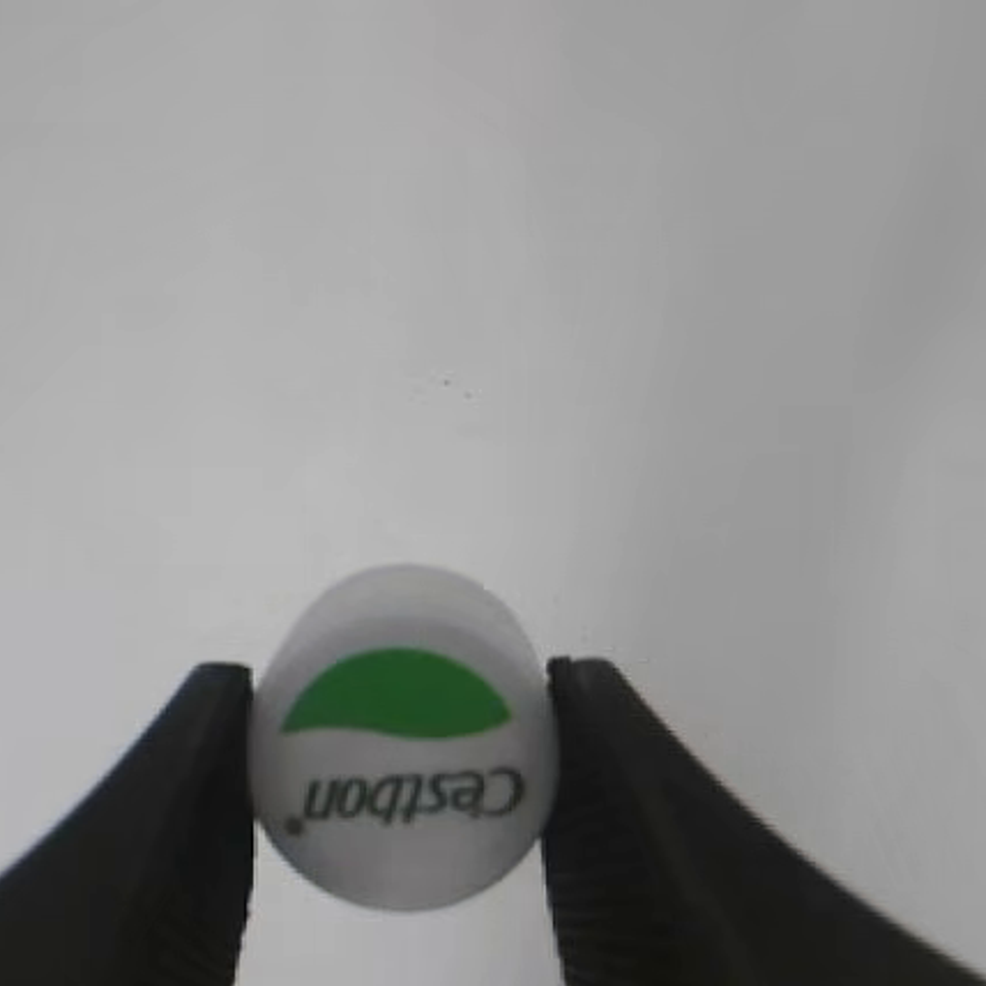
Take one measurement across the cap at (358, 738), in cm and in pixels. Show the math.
Real span ≈ 3.0 cm
Endpoints: (249, 738), (556, 738)
Span in the image = 556 - 249 = 307 px
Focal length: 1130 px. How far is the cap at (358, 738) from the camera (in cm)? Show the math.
Depth = focal length · real span / span in the image = 1130 · 3.0 / 307 = 11.0 cm
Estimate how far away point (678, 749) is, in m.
0.096
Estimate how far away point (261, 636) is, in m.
0.263
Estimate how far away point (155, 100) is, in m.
0.238
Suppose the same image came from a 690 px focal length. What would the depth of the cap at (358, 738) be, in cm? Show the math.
Depth = focal length · real span / span in the image = 690 · 3.0 / 307 = 6.7 cm
